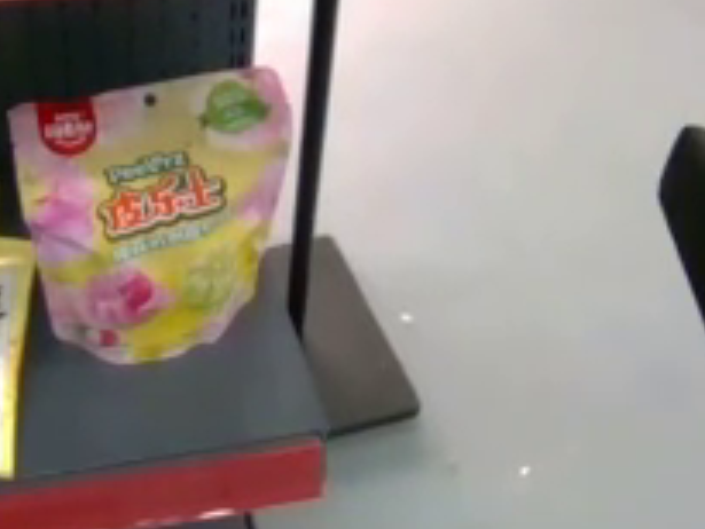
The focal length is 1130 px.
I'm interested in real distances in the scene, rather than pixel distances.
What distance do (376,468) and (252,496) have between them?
69.2 centimetres

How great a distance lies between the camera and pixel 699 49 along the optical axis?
2121 mm

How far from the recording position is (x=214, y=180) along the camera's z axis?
72.2cm

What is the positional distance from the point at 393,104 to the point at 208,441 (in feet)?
4.06

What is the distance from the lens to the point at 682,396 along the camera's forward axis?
160.3cm

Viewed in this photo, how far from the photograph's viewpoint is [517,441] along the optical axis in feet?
4.97

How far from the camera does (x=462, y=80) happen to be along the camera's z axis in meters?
1.99

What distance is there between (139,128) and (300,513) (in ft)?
2.65

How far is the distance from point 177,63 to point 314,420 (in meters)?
0.31

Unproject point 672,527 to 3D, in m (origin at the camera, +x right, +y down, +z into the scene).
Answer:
(0.370, 0.312, 1.469)

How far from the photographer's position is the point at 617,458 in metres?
1.52

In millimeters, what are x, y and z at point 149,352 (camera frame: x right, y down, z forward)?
(-144, 63, 797)

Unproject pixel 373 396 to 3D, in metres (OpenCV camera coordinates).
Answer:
(0.020, 0.165, 1.461)

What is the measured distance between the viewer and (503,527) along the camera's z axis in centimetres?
143.0

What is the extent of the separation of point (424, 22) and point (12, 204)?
1.32 meters

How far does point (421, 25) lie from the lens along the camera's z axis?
2.07 m

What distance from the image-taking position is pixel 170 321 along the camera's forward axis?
0.78m

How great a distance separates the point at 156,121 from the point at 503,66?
55.44 inches
